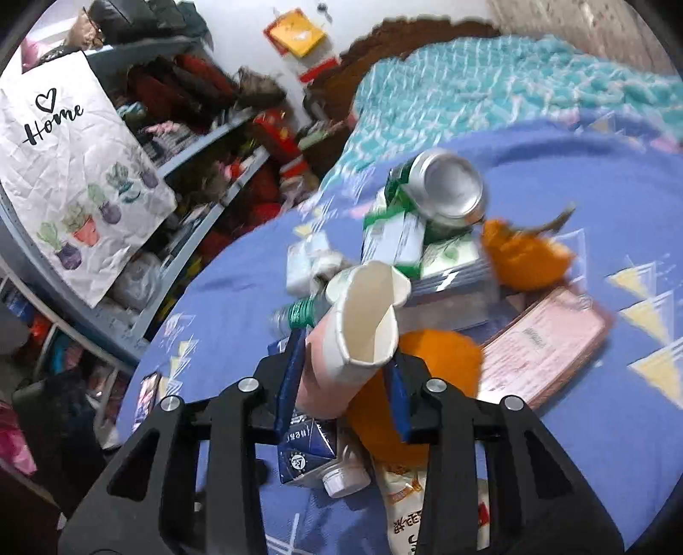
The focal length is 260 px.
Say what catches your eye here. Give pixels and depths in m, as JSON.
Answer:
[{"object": "silver can", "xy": [448, 188], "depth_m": 0.173}, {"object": "pink printed box", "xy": [542, 341], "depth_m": 0.129}, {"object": "pink paper cup", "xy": [363, 328], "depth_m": 0.107}]

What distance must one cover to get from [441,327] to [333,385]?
113 millimetres

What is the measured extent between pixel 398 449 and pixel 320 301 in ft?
0.450

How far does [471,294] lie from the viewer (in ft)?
0.540

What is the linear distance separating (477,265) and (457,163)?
0.264ft

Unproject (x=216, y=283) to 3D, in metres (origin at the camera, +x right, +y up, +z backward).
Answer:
(-0.264, -0.019, -0.513)

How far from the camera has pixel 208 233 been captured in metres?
1.272

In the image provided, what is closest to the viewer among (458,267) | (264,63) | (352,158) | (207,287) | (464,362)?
(464,362)

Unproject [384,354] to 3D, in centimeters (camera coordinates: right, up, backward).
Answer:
(1.7, -3.1, -9.8)

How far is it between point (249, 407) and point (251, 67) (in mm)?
2544

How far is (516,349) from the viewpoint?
0.137 m

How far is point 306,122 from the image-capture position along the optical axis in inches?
80.35

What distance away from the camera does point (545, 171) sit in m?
0.262

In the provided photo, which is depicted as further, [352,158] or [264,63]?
[264,63]

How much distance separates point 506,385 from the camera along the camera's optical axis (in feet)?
0.409

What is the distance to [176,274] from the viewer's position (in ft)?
3.168

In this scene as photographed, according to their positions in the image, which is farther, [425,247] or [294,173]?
[294,173]

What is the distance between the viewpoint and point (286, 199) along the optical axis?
2048mm
